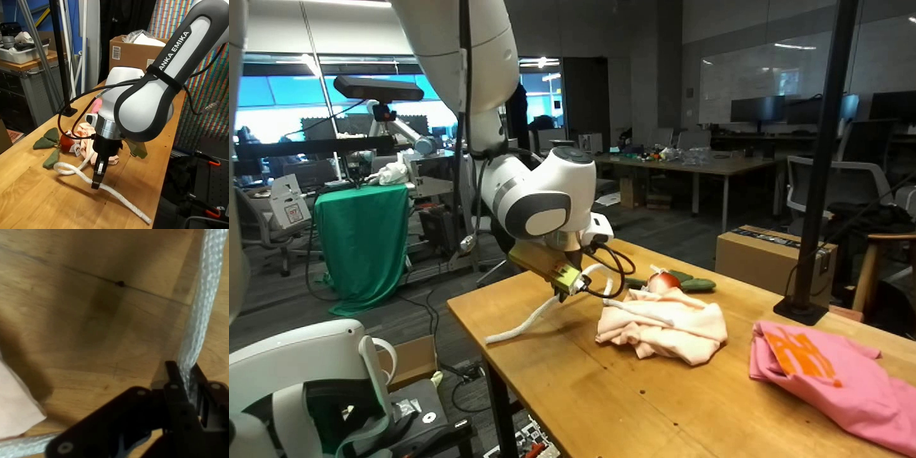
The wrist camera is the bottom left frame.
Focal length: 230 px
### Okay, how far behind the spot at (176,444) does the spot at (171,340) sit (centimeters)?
12.6

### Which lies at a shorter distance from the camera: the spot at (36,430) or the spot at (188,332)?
spot at (188,332)

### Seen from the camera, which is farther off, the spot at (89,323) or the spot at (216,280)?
spot at (89,323)

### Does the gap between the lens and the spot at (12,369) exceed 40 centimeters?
no

